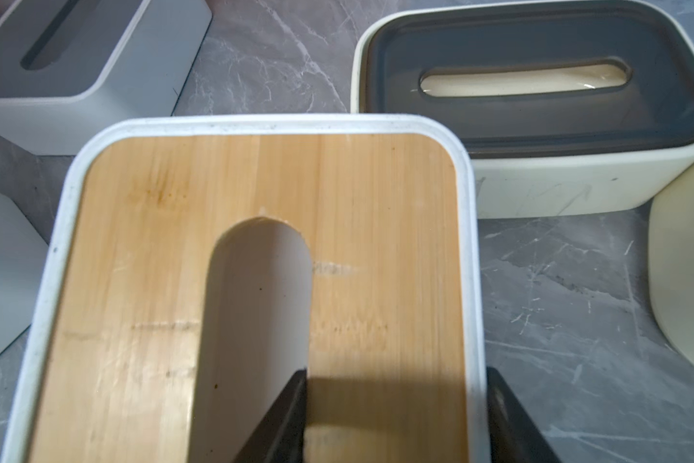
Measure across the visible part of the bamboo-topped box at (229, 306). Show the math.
Physical size ≈ 13.1 cm
Edges: (36, 306), (480, 306)
Apparent size = 480 − 36 = 444 px
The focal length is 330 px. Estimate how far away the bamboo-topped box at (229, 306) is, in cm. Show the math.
Distance = focal length × physical size ÷ apparent size = 330 × 13.1 ÷ 444 = 9.7 cm
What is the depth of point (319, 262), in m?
0.098
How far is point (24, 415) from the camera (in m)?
0.090
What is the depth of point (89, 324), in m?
0.096
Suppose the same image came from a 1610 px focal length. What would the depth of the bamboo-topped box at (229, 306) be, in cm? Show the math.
Distance = focal length × physical size ÷ apparent size = 1610 × 13.1 ÷ 444 = 47.5 cm
